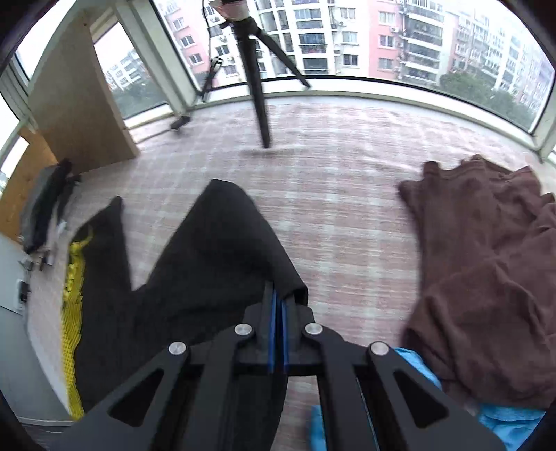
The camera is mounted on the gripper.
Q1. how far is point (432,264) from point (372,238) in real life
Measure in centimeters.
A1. Looks like 7.0 cm.

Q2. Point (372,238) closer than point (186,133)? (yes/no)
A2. yes

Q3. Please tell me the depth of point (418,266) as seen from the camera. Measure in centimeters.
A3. Looks like 17.7 cm.

